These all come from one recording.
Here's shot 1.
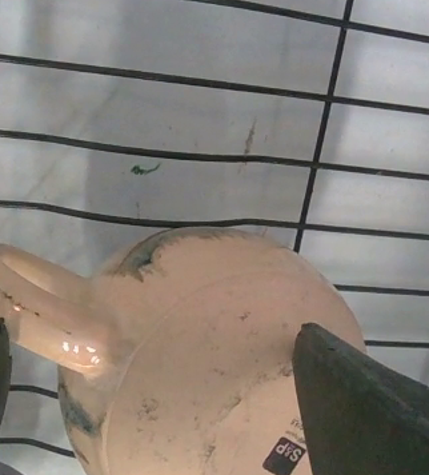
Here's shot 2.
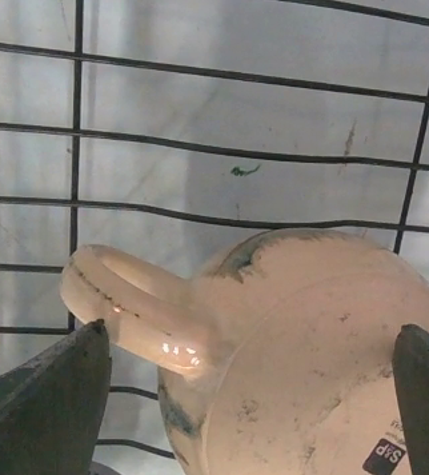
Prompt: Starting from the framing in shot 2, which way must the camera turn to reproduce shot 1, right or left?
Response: right

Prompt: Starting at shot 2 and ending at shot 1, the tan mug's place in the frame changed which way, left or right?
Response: left

